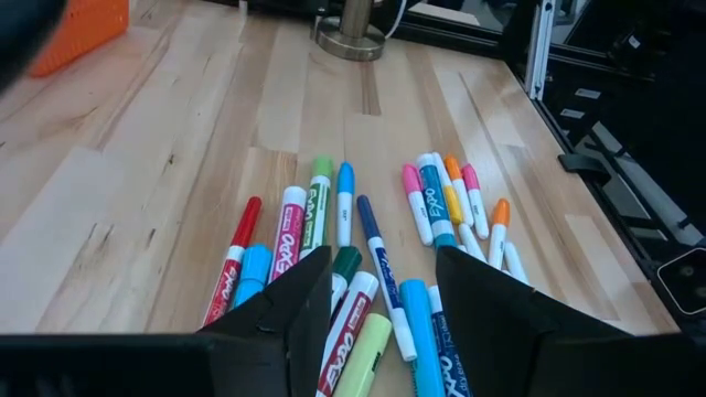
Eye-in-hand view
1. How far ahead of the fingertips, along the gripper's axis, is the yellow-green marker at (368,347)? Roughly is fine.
7 cm
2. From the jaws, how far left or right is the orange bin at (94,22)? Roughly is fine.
Left by 27 cm
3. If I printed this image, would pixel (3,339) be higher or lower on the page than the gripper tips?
Lower
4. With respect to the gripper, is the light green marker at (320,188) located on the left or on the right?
Left
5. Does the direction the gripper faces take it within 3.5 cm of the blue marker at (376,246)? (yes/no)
No
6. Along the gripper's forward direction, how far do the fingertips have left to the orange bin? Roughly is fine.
30 cm
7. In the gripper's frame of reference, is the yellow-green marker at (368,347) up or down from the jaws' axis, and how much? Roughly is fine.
Down by 10 cm
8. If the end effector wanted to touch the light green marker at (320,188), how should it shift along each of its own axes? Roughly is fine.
Left by 4 cm, down by 3 cm, forward by 17 cm
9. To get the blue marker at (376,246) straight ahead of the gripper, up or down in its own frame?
Down
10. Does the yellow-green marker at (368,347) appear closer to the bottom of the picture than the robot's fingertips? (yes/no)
Yes
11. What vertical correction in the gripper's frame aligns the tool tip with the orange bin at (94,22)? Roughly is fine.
Up by 10 cm
